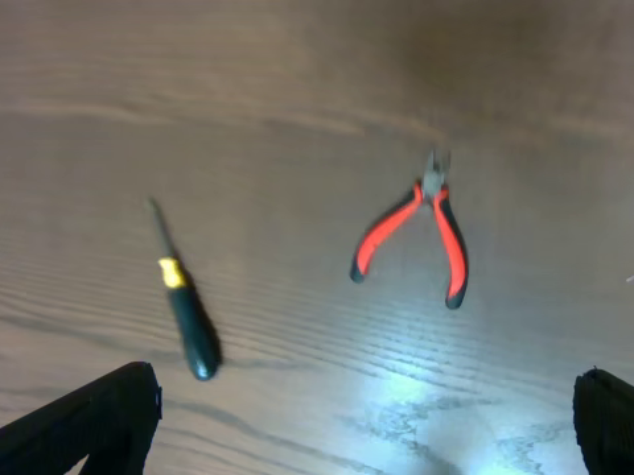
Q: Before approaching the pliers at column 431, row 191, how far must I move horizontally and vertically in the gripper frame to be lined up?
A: Move 4 cm right and 3 cm down.
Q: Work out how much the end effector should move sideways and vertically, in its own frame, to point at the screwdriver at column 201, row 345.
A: Move 13 cm left and 15 cm down.
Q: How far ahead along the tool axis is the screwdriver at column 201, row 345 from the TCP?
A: Looks like 19 cm.
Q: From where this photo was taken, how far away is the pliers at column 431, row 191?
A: Looks like 30 cm.
